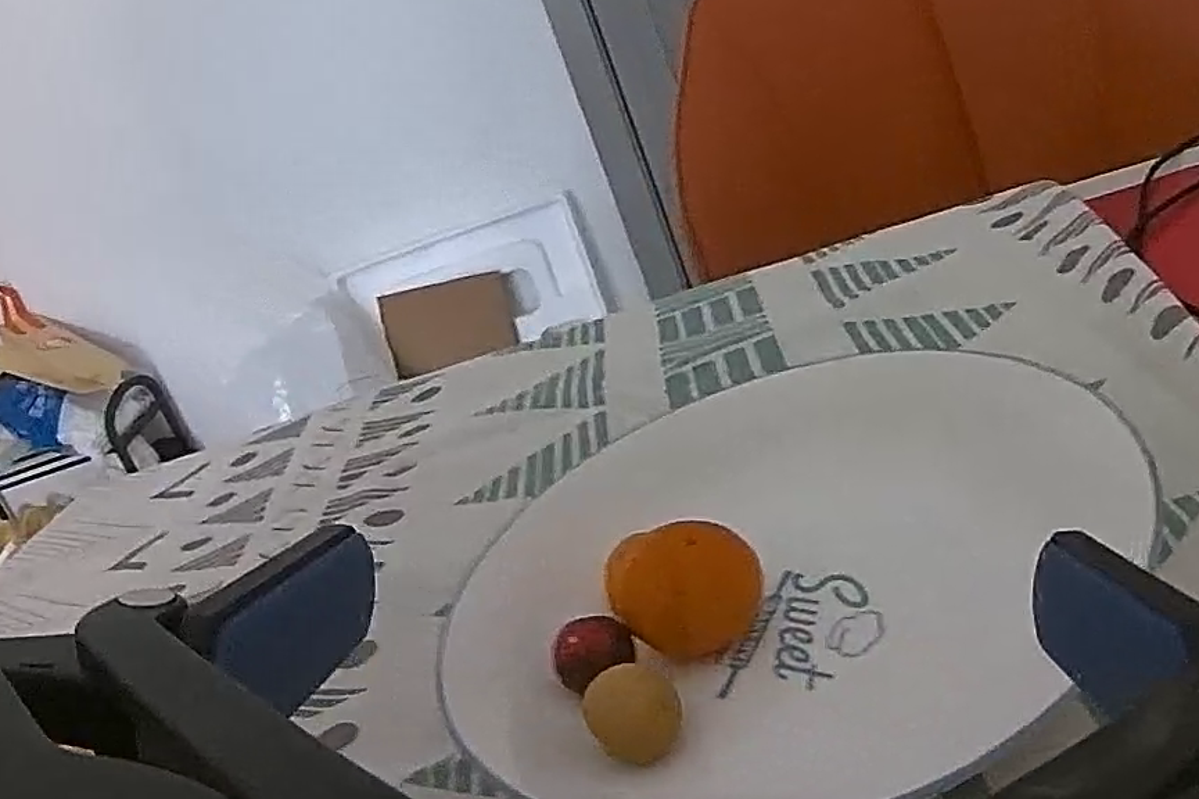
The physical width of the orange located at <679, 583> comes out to 4 centimetres.
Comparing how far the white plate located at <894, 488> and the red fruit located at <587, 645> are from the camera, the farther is the white plate.
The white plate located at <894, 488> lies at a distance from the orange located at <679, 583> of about 8 centimetres.
